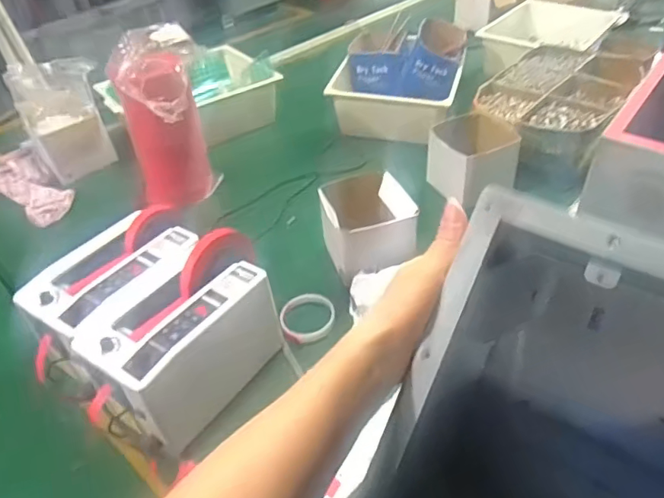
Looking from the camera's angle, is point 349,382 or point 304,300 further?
point 304,300

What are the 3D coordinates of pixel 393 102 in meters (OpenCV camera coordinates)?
(0.132, -0.313, 1.069)

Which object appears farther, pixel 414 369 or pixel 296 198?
pixel 296 198

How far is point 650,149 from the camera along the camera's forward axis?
52.0 cm

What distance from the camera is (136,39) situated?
34.19 inches

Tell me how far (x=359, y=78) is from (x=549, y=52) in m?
0.462

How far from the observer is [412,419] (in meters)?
0.295

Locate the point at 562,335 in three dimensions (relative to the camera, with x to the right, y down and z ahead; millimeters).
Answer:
(256, 96, 543)

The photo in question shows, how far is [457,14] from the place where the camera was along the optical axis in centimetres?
159.2

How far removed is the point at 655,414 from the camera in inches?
19.57

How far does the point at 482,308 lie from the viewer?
0.565m

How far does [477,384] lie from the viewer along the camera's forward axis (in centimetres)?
57.0

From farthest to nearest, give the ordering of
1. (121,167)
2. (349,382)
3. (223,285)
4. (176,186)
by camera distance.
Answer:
(121,167)
(176,186)
(223,285)
(349,382)

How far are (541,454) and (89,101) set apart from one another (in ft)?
3.616

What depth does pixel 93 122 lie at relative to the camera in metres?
1.144

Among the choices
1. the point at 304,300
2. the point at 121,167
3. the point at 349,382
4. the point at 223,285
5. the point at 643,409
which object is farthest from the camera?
the point at 121,167

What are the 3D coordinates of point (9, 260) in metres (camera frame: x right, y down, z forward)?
(-0.640, 0.024, 1.062)

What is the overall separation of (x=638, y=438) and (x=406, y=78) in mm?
951

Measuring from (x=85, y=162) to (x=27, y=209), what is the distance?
163 mm

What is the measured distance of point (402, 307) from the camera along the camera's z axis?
0.954 ft

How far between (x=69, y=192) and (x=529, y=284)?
0.929 m

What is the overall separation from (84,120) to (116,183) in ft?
0.572
